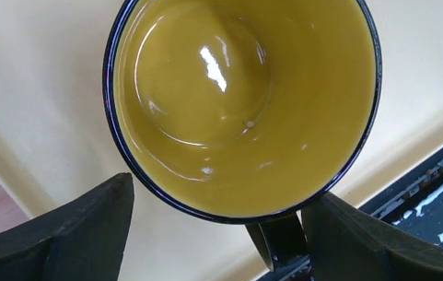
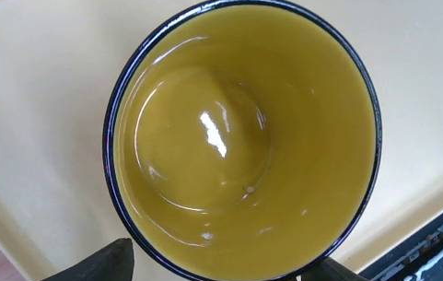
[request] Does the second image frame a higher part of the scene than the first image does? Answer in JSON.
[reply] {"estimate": "yes"}
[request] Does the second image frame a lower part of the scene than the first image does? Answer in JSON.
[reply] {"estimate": "no"}
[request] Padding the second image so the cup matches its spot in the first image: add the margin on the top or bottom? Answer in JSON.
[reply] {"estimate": "bottom"}
